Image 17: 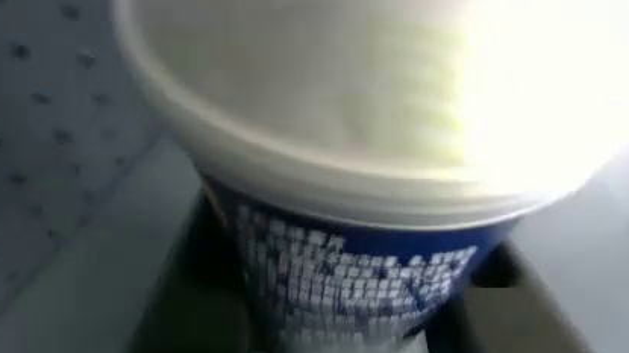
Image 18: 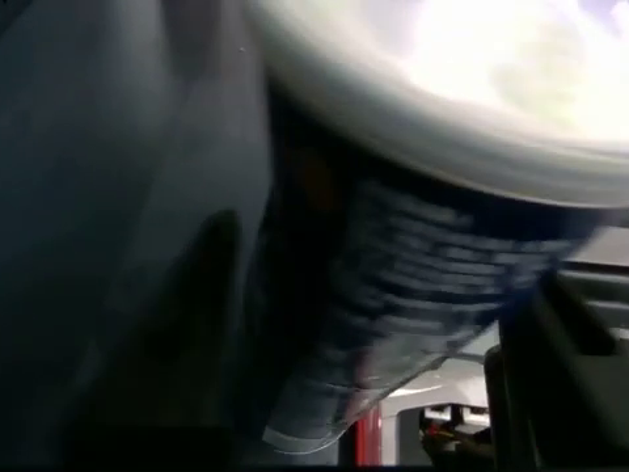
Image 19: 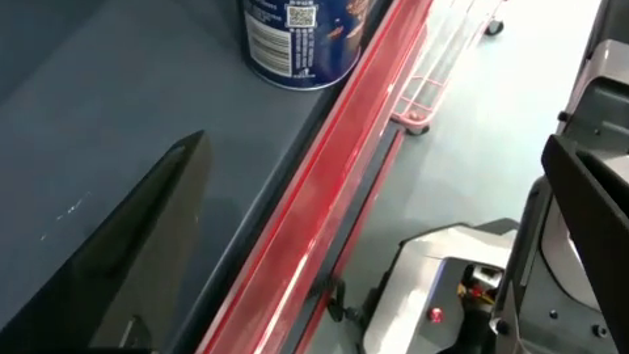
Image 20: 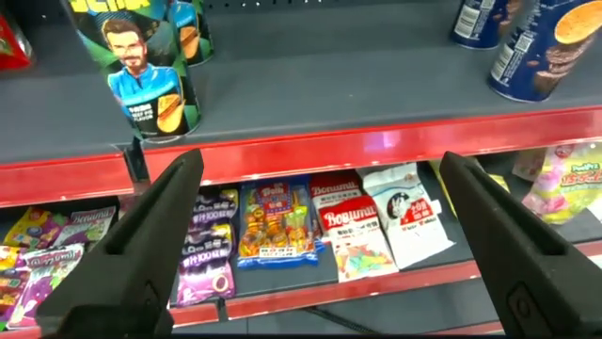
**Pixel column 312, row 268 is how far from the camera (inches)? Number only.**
24.7

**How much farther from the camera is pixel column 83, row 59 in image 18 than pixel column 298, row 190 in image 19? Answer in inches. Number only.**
5.7

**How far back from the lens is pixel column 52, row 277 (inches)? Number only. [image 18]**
9.7

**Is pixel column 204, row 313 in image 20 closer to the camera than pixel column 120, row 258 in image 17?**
no

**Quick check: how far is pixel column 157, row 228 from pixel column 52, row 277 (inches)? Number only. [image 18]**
2.5

